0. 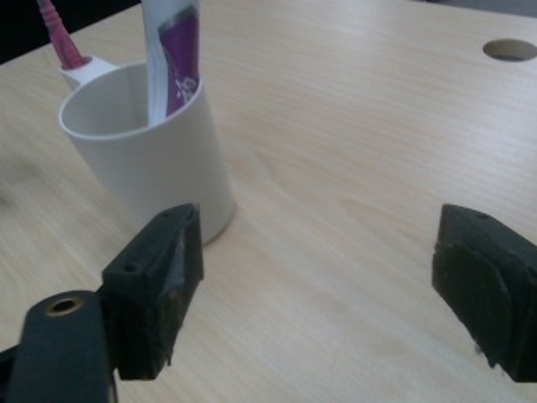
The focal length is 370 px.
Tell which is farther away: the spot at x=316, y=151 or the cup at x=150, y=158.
The spot at x=316, y=151.
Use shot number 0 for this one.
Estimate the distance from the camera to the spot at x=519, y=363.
6.8 cm.
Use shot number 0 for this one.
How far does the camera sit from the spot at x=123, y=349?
7.0 cm.
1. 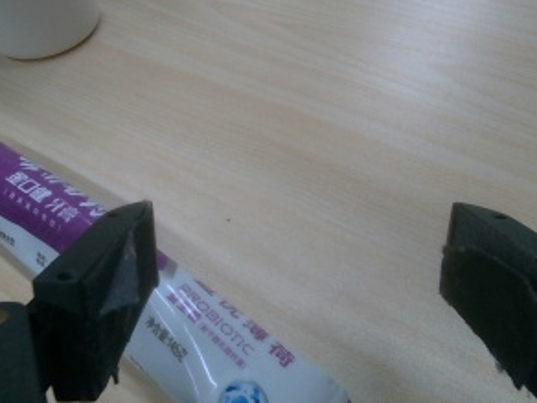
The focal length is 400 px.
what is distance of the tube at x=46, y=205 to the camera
13.8 cm.
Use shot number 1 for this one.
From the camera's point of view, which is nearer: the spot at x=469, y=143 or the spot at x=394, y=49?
The spot at x=469, y=143.
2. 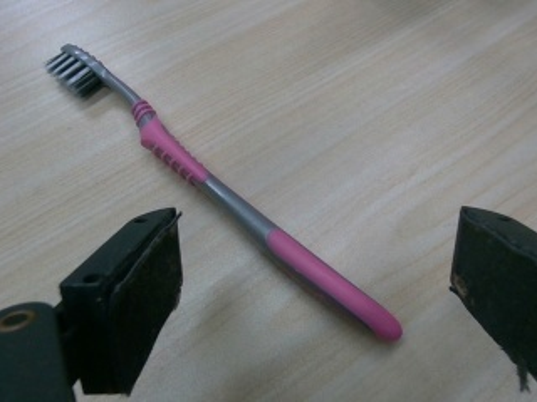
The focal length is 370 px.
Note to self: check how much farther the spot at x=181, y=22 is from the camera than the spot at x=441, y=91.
3.2 cm.
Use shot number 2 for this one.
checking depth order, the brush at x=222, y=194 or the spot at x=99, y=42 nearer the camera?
The brush at x=222, y=194.
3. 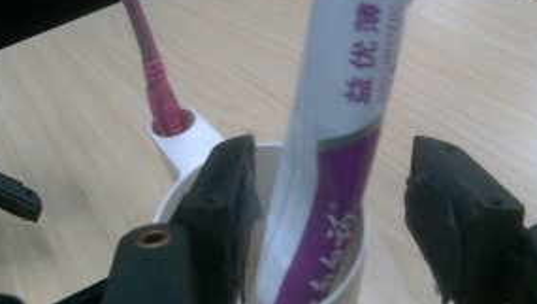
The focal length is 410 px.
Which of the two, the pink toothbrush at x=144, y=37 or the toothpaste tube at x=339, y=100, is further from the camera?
The pink toothbrush.
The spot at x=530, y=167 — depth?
25.8 cm.
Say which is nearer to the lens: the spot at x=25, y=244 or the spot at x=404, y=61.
The spot at x=25, y=244.
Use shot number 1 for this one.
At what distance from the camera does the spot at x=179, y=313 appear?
11.5 cm.
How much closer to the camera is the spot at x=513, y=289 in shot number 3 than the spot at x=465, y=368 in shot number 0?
9.9 cm.
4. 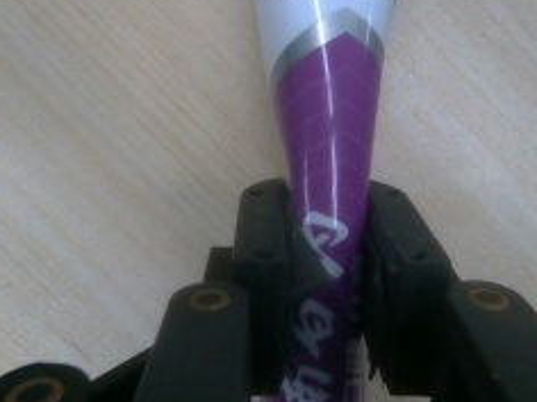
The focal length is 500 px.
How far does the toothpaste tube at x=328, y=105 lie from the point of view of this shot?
7.8 cm.
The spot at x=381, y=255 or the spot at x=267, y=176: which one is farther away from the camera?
The spot at x=267, y=176.
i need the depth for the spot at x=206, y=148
12.3 cm.
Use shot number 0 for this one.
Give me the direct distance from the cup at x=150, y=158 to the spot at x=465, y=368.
18.2 cm.
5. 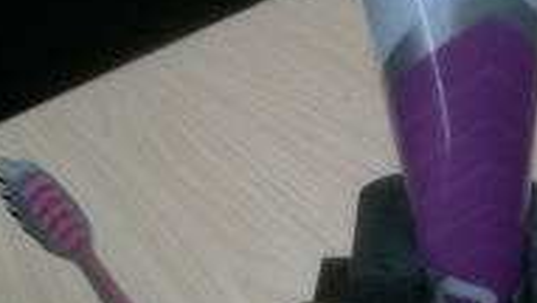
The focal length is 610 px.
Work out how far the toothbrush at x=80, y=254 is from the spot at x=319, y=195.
23.4 cm.
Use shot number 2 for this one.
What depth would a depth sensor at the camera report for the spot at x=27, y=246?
13.7 cm.
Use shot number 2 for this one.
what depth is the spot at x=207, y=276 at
12.6 cm.
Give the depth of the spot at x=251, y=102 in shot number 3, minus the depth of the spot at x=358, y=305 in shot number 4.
25.7 cm.
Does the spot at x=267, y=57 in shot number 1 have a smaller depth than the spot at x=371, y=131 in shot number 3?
No.
